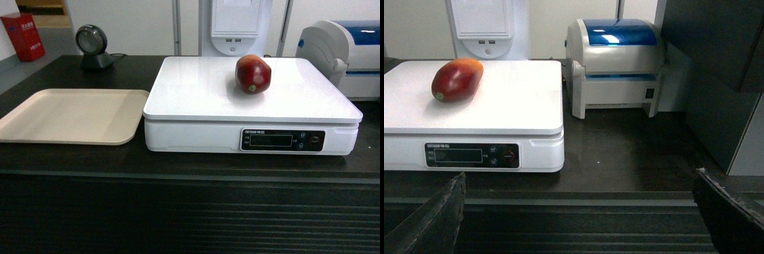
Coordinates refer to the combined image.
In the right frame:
Distance from the jaw tips to the dark red mango at (456, 80) along the approach axis? Use centimeters. No need to be exact. 30 cm
Distance from the jaw tips to the checkout at (600, 239) along the approach axis? Use centimeters. No need to be exact. 20 cm
Where does the checkout at (600, 239) lie vertically with respect to the gripper's line of approach, according to the wrist camera? Use centimeters. No need to be exact. down: 31 cm
Left/right offset of the checkout at (600, 239) with respect to the end effector? Use centimeters. No need to be exact. right: 6 cm
State the lateral offset of the dark red mango at (456, 80) with respect to the gripper tips. Use centimeters. No need to be exact. left: 15 cm
